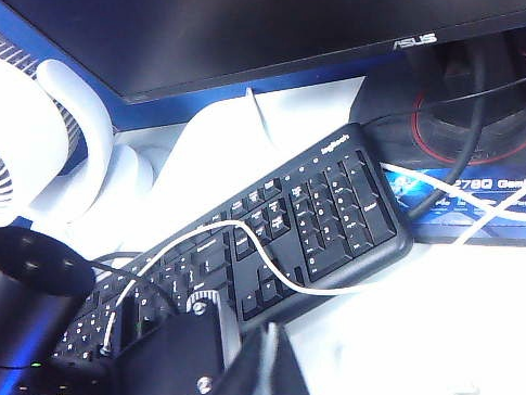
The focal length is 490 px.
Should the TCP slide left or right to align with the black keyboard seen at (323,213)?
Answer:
right
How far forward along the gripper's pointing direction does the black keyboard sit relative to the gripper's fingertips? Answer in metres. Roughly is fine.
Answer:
about 0.25 m
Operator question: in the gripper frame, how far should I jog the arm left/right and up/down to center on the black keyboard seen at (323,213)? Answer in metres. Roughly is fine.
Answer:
right by 0.01 m, down by 0.18 m
